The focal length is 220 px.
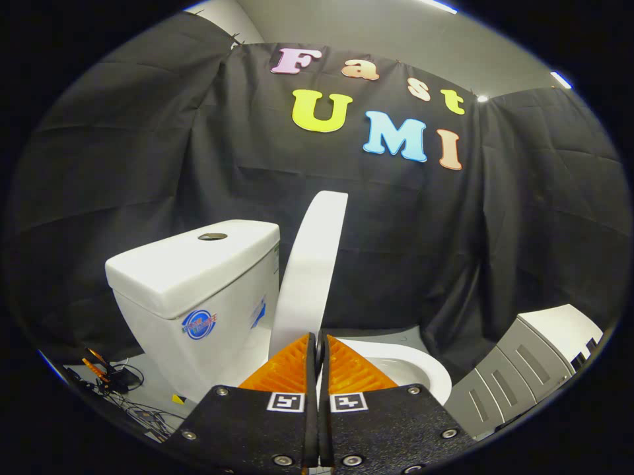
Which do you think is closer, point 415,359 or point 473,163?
point 415,359

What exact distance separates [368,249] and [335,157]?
532 millimetres

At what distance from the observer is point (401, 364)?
39.9cm

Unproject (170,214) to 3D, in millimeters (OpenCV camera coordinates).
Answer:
(-679, -128, 831)

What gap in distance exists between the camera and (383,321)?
1.148m

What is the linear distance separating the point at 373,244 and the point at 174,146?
3.673ft

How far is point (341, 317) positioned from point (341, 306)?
90 millimetres

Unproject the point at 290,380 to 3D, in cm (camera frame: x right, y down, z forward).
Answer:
(-1.3, 7.9, 8.3)

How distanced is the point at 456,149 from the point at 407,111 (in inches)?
14.53

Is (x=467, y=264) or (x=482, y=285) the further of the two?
(x=467, y=264)

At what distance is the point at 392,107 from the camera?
939 millimetres

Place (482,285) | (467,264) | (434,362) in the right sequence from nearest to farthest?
(434,362) → (482,285) → (467,264)

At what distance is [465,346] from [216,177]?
5.386ft

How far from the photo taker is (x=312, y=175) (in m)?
0.973

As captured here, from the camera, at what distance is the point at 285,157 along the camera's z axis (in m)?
0.955

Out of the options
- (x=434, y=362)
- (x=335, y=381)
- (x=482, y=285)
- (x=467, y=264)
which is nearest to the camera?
(x=335, y=381)

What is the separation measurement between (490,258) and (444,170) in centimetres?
58.6

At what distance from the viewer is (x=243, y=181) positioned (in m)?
0.956

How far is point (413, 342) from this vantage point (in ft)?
3.484

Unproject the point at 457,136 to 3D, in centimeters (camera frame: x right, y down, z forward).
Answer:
(82.6, -70.3, 95.1)

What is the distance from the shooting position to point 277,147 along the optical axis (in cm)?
94.3

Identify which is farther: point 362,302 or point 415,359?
point 362,302

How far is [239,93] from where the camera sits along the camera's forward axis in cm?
84.7
